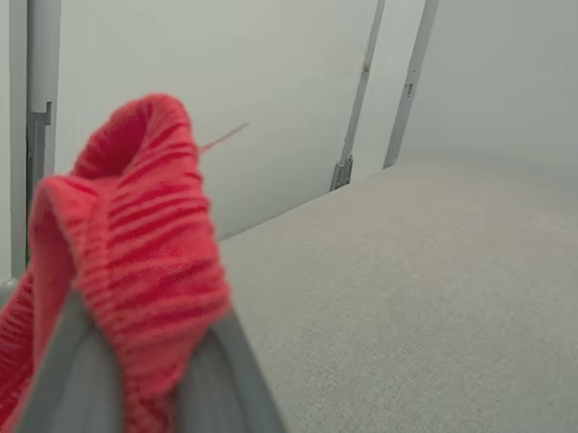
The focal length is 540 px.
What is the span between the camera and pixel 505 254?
2.642 feet

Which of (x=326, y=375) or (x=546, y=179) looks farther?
(x=546, y=179)

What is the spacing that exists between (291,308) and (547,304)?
0.305 m

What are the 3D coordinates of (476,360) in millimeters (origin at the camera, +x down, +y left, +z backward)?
(134, -172, -573)

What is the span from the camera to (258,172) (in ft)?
4.043

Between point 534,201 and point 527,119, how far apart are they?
379 mm

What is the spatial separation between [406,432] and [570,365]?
0.221 metres

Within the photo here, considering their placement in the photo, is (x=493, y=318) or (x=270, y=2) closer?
(x=493, y=318)

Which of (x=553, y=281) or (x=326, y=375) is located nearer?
(x=326, y=375)

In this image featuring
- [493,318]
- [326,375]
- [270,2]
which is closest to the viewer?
[326,375]

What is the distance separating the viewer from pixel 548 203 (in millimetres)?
1051

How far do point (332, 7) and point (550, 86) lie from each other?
1.651 ft

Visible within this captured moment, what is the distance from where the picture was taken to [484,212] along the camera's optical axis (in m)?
0.939

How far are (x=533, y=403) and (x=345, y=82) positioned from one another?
105.2 cm

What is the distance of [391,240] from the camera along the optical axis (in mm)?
783

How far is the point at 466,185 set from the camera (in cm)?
109.7

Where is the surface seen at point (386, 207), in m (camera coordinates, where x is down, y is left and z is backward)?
(-0.017, -0.149, -0.917)

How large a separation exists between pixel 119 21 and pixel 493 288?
59.4 cm

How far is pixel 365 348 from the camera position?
554mm

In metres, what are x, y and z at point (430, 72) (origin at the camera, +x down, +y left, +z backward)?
(-0.360, -0.342, -1.420)

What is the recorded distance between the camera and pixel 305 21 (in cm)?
116.0

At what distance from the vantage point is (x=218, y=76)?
0.975m

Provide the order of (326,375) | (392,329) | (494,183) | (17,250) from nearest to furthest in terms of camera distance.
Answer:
(326,375), (392,329), (17,250), (494,183)
